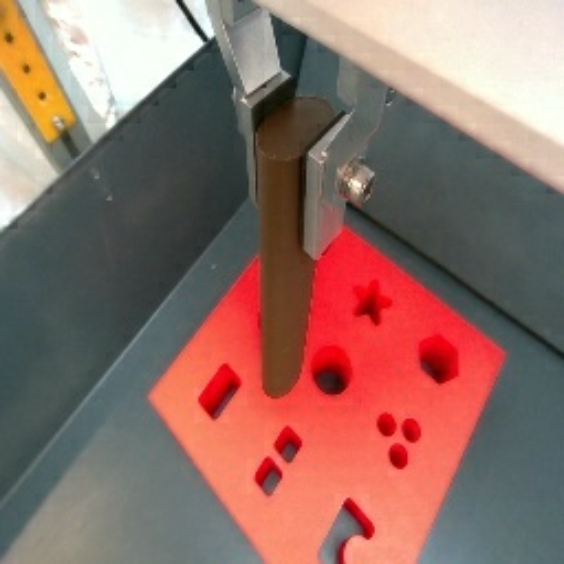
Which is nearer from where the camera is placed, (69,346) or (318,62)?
(69,346)

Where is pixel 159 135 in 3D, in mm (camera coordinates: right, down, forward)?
(-118, -112, 349)

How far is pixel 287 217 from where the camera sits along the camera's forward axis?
0.417 ft

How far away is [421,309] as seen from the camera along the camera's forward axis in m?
0.326

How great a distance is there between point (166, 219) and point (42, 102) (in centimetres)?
13.5

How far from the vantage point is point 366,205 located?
0.432m

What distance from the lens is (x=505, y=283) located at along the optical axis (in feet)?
1.185

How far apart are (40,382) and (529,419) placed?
1.544 ft

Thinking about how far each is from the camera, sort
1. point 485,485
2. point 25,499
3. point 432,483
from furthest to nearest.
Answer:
point 25,499, point 485,485, point 432,483

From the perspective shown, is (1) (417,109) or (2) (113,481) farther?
(1) (417,109)

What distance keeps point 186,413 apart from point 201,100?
244mm

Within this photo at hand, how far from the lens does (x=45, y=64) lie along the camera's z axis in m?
0.298

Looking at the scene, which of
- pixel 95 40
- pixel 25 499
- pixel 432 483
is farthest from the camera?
pixel 95 40

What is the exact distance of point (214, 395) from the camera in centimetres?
33.4

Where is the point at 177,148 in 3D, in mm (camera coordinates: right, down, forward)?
(-105, -107, 368)

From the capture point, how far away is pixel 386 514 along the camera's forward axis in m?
0.261

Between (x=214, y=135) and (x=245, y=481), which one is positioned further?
(x=214, y=135)

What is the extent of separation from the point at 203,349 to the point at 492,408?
28.4 centimetres

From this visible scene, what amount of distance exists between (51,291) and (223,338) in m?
0.160

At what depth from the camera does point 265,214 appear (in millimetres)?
129

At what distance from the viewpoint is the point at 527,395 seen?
335 millimetres

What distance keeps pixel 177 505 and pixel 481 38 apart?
346 mm

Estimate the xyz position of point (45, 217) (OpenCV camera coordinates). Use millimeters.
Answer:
(-198, -42, 293)
